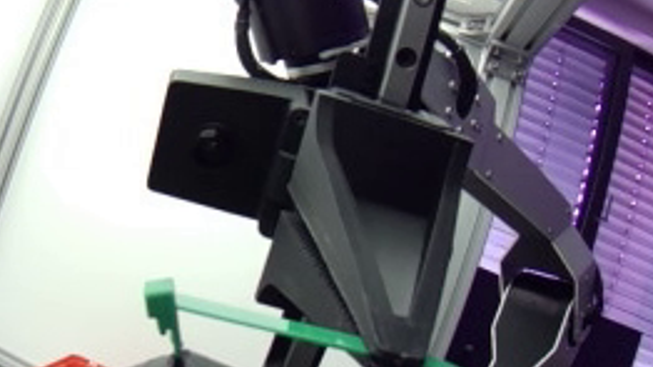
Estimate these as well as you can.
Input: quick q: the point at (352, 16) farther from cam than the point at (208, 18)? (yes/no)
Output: No.
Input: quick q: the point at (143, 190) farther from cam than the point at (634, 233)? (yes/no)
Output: No.
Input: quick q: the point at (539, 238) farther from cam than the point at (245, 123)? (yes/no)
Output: Yes.
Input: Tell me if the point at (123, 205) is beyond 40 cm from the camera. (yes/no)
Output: Yes.
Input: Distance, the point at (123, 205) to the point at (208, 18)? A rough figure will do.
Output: Approx. 34 cm.
